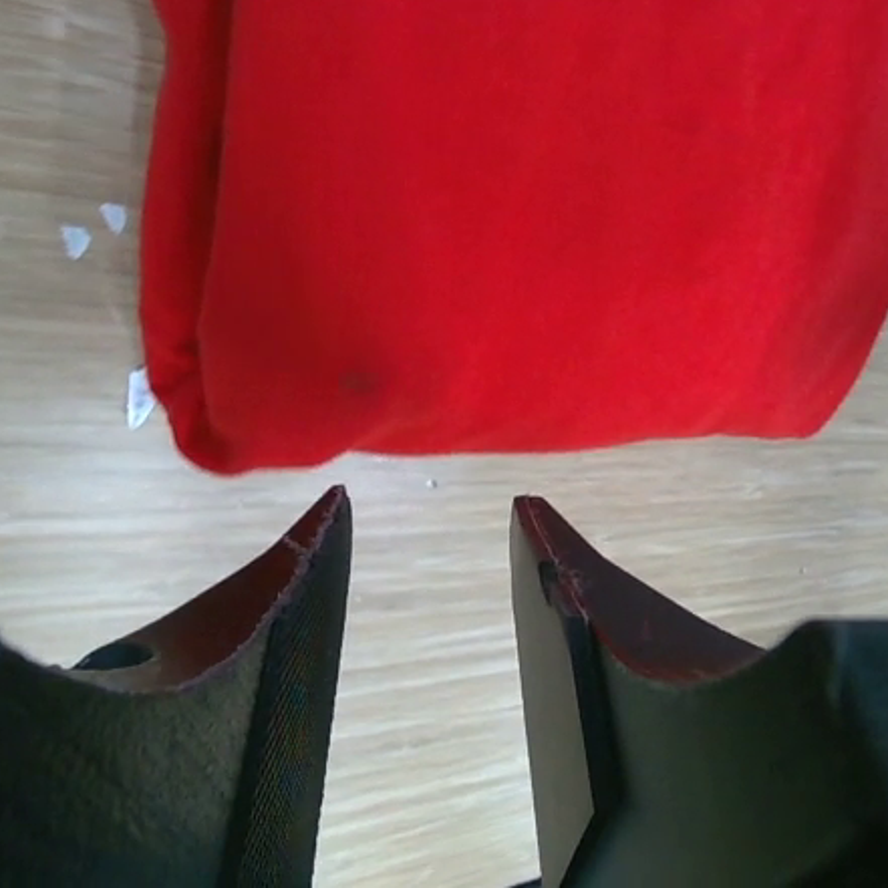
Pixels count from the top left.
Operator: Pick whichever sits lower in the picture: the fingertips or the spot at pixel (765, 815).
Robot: The spot at pixel (765, 815)
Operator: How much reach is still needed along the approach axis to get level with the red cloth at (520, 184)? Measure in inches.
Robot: 3.6 in
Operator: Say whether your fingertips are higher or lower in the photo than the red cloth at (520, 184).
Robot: Lower
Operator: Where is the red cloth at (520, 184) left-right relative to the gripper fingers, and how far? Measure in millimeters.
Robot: Right 21 mm
